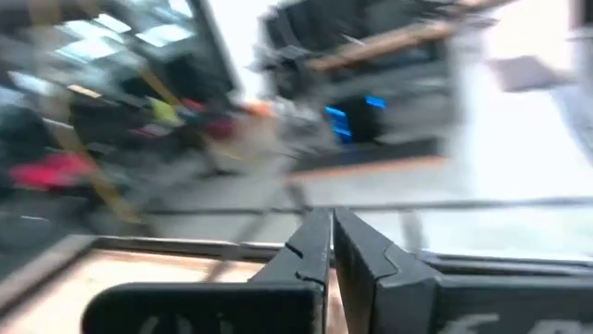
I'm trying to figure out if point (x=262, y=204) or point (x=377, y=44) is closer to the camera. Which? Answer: Point (x=262, y=204)
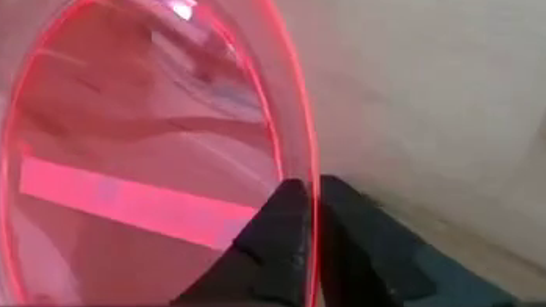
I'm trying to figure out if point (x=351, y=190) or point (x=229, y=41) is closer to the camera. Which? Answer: Point (x=351, y=190)
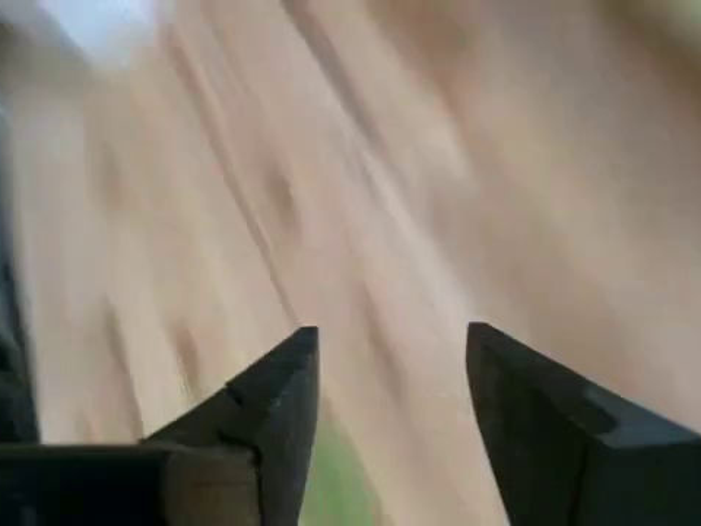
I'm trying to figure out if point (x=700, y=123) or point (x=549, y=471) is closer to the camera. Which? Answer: Point (x=549, y=471)
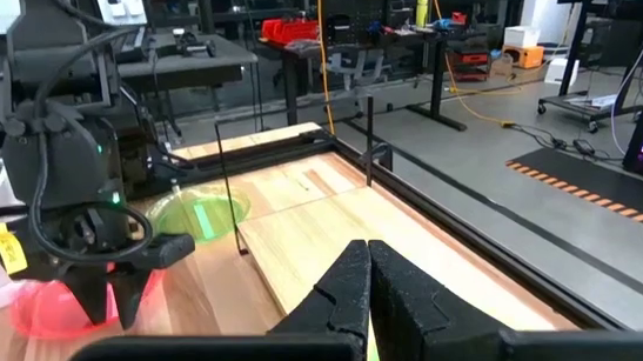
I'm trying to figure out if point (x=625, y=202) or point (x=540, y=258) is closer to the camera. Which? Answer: Point (x=540, y=258)
